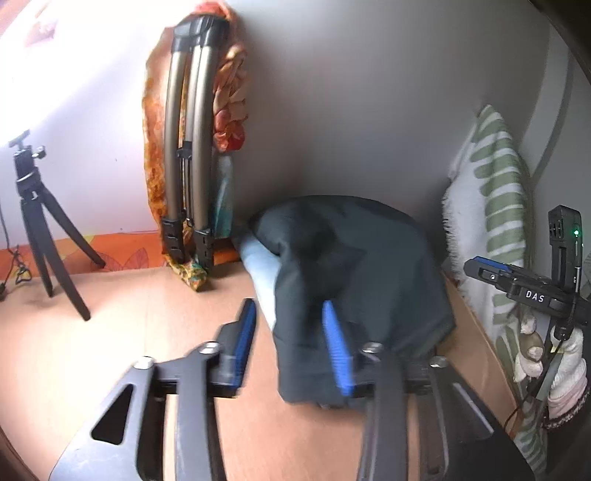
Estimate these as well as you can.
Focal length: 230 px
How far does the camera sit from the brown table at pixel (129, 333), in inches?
7.1 in.
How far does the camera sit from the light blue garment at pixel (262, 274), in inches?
9.6 in.
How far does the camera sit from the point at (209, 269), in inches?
9.7 in.
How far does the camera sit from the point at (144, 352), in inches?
6.8 in.
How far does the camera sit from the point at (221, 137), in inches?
7.7 in.
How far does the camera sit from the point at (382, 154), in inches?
13.0 in.
